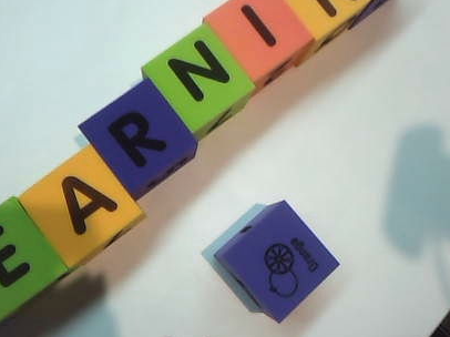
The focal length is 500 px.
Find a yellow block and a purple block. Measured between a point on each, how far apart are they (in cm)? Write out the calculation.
Yellow block: at (79, 204), depth: about 28.3 cm
Purple block: at (276, 257), depth: about 29.4 cm
Difference in the image plane: about 11.6 cm
Depth difference = 29.4 - 28.3 = 1.1 cm
Straight-line distance = sqrt(difference in the image plane^2 + depth difference^2) = sqrt(11.6^2 + 1.1^2) = 11.7 cm
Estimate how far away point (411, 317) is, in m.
0.352
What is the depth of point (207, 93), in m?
0.304
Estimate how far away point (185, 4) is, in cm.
36.4
